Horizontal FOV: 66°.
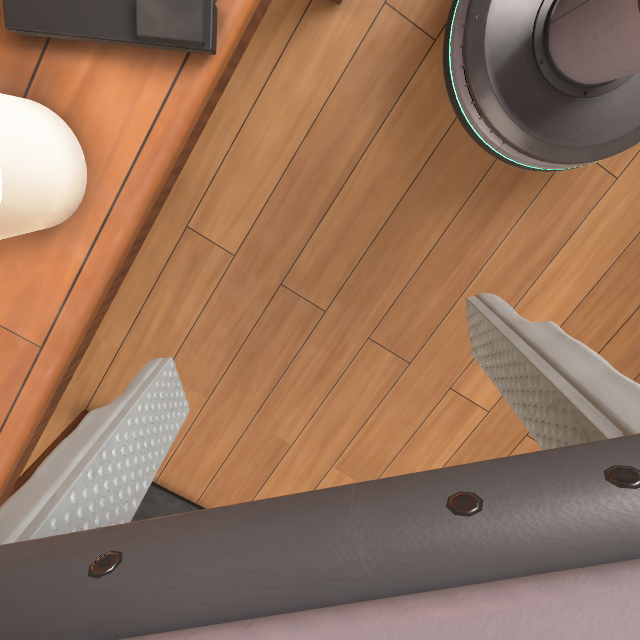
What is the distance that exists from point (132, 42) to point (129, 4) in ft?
0.084

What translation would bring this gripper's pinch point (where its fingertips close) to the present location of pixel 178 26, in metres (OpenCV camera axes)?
(-0.107, -0.233, 0.180)

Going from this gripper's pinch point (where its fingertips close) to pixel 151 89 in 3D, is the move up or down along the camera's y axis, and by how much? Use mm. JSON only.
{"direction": "up", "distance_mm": 205}

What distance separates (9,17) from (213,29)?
0.155m

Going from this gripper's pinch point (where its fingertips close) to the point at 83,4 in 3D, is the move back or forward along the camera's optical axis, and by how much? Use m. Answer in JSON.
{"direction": "forward", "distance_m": 0.186}

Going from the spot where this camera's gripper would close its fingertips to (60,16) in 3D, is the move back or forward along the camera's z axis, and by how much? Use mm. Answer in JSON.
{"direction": "forward", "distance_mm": 188}

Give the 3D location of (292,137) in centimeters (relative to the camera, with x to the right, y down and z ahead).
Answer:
(-6.2, -40.8, 109.3)

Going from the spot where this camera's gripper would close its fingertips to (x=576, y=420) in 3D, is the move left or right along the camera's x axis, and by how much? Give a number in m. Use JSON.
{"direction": "right", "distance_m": 0.051}

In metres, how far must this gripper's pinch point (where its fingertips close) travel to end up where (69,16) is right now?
0.365

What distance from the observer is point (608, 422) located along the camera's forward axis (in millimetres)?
92

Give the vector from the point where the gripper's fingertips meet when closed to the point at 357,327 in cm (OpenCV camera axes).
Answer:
(9.4, 0.5, 104.6)

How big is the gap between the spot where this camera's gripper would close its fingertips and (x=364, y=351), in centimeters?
107.4

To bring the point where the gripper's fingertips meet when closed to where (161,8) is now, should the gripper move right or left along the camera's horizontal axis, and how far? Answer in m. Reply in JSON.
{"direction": "left", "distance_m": 0.118}

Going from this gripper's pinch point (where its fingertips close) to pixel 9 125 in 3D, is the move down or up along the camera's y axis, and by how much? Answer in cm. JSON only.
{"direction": "up", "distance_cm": 14.5}

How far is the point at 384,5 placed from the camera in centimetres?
101.3

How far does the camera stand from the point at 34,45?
396mm

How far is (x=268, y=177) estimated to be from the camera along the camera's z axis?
1.119 meters

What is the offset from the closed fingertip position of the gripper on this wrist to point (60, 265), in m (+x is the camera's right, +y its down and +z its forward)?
(-0.241, -0.064, 0.266)

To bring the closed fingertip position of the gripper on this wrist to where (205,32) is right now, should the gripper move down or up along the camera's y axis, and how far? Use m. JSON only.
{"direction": "up", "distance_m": 0.235}
